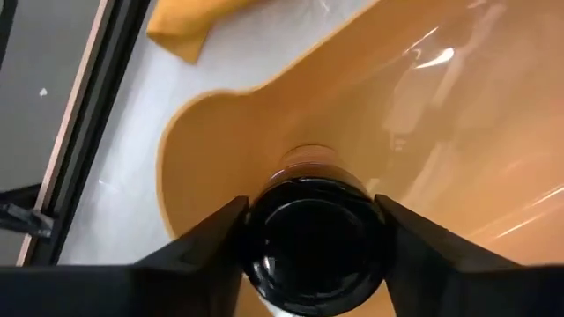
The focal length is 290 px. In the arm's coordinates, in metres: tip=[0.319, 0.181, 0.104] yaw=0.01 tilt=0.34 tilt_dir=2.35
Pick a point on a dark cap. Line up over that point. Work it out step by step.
Dark cap: at (310, 231)
Going straight down, the gripper lands at: (310, 210)
Error right in the picture ≈ 0.004 m
Error up in the picture ≈ 0.002 m
Picture right, in the arm's axes = (cos(yaw), sin(yaw)) = (cos(0.01), sin(0.01)) = (1.000, 0.010)
Picture up, in the arm's axes = (-sin(yaw), cos(yaw)) = (-0.010, 1.000)
Move = error right * picture right + error up * picture up = 0.004 * (1.000, 0.010) + 0.002 * (-0.010, 1.000) = (0.004, 0.002) m
Target = tip + move = (0.319, 0.181) + (0.004, 0.002) = (0.323, 0.183) m
Distance to move = sqrt(0.004^2 + 0.002^2) = 0.004 m
Already lined up (within 0.02 m)? 0.004 < 0.02, so yes
